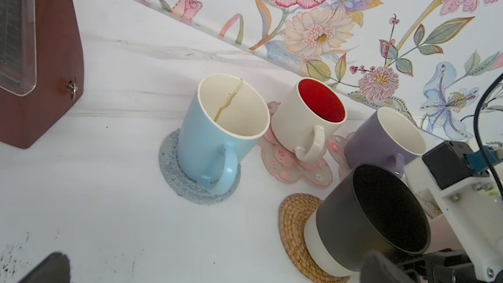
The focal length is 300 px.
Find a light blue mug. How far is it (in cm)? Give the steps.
Position in the image: (212, 154)
Opposite edges: (189, 177), (247, 83)
Size in pixels = √((247 - 189)² + (177 - 83)²) = 110 px
Physical size ≈ 12.1 cm
Distance from the camera = focal length × physical size / size in pixels = 300 × 12.1 / 110 = 33.0 cm
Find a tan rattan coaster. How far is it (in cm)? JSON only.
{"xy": [298, 206], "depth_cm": 39.6}
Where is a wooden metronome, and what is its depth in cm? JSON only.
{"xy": [15, 53], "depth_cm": 25.8}
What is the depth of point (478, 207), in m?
0.232
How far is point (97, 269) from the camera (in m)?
0.266
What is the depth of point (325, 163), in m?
0.479
